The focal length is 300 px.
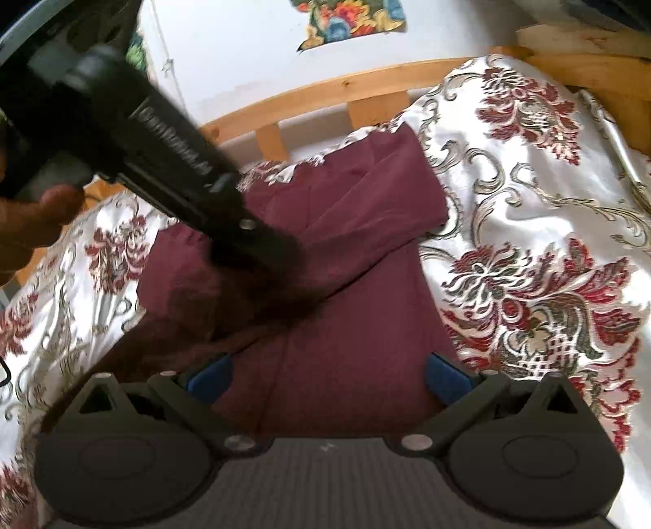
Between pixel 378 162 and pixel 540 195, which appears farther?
pixel 378 162

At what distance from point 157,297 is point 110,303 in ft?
0.44

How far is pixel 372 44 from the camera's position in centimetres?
46.8

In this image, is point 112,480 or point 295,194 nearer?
point 112,480

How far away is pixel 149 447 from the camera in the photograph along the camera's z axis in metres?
0.05

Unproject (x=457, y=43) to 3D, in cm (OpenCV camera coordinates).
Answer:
(26.5, -49.9, 43.7)

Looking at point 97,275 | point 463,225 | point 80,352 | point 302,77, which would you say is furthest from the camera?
point 302,77

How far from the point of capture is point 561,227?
0.17 meters

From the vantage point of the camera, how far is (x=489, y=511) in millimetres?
33

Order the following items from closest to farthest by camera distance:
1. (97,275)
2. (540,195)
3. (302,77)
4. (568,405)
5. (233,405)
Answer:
1. (568,405)
2. (233,405)
3. (540,195)
4. (97,275)
5. (302,77)

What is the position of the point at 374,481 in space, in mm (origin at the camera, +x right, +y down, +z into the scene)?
(8, 35, 45)

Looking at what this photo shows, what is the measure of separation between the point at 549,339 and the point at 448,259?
12.3 cm

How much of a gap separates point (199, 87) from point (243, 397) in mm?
669

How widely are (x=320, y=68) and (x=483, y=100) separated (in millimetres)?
364

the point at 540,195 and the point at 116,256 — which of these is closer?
the point at 540,195

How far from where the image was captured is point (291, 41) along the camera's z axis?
0.48 meters

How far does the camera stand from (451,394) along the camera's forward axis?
0.349 ft

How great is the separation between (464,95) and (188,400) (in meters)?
0.46

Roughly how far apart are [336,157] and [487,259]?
0.966 feet

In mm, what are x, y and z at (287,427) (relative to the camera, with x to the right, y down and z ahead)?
(-26, 90, 172)

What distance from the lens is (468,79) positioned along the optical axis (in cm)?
33.5

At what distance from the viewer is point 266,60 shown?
50.2 cm

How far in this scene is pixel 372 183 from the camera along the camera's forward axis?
31.7 cm
